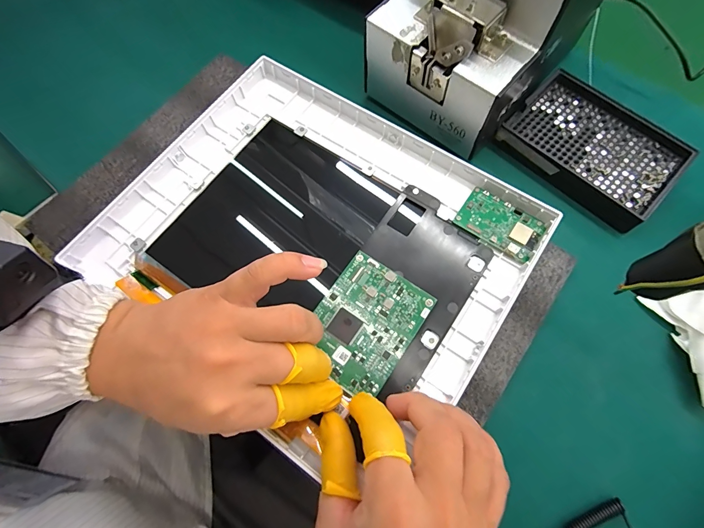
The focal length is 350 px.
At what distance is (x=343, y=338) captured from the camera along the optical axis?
0.804ft

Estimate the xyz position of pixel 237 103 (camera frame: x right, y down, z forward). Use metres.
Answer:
(-0.111, -0.156, 0.336)

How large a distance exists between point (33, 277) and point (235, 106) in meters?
0.236

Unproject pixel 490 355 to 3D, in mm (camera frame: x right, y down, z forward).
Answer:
(101, 66, 251)

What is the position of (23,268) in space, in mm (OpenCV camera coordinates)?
(-151, 2, 159)

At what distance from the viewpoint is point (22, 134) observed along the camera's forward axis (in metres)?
0.699

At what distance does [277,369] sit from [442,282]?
0.465ft

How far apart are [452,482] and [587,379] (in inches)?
6.14

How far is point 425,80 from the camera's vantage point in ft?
0.905

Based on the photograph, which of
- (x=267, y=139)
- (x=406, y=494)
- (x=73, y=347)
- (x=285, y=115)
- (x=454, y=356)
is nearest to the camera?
(x=406, y=494)

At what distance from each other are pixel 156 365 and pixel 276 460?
0.377 m

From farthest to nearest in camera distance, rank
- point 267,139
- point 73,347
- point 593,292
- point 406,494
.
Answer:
point 267,139, point 593,292, point 73,347, point 406,494

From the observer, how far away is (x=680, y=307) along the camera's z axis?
0.845ft

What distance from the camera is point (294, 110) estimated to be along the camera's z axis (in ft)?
1.076

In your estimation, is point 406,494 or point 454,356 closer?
point 406,494

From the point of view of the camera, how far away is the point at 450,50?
251mm

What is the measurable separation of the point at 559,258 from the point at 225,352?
25.2cm

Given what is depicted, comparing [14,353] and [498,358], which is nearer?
[14,353]

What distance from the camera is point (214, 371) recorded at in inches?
6.59

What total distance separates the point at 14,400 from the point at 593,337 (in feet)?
1.211

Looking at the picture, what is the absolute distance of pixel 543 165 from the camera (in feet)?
0.985

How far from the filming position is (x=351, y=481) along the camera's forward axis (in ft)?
0.643

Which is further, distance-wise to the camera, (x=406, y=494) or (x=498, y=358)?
(x=498, y=358)
